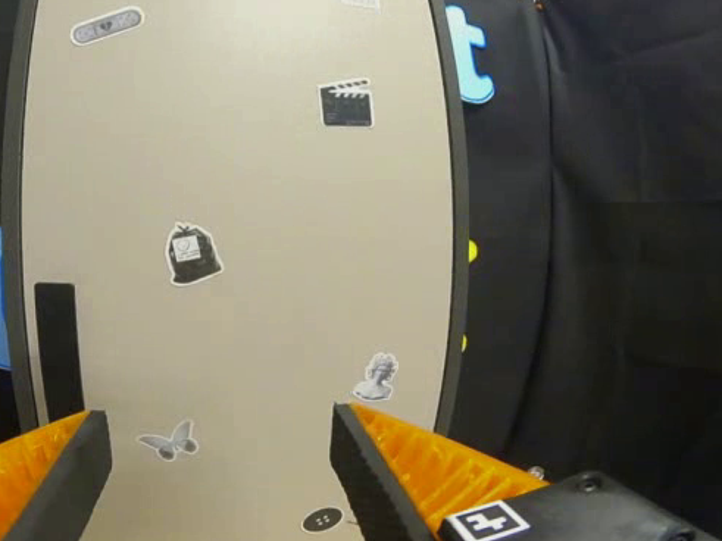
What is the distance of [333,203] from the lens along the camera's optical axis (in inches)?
14.26

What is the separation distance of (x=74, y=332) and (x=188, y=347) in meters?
0.088

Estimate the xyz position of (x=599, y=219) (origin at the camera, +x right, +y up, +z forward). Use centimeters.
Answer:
(52.1, 10.1, 94.5)

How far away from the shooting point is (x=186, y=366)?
34.0cm

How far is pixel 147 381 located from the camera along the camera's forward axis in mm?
332

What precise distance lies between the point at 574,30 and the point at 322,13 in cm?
86.5

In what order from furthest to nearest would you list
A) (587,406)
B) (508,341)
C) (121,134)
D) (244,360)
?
1. (508,341)
2. (587,406)
3. (244,360)
4. (121,134)

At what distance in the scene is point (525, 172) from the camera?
1053 mm

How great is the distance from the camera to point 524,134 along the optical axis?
103.9 centimetres

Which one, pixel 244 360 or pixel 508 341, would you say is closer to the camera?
pixel 244 360

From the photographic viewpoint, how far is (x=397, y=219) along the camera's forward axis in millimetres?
381

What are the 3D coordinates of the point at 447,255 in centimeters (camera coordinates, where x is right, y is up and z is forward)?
(7.3, 1.3, 40.1)

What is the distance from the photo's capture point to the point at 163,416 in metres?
0.339

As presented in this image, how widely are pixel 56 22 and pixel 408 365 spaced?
434 mm

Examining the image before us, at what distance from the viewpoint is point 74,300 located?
306 millimetres

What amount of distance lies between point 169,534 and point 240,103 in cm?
43.1

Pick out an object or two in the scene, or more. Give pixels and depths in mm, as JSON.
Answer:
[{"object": "butterfly sticker", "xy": [171, 444], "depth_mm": 344}, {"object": "clapperboard sticker", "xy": [344, 102], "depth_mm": 356}, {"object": "bag-shaped sticker", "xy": [193, 253], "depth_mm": 332}, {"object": "shoe cabinet", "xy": [34, 102], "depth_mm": 278}]

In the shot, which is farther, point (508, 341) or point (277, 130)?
point (508, 341)
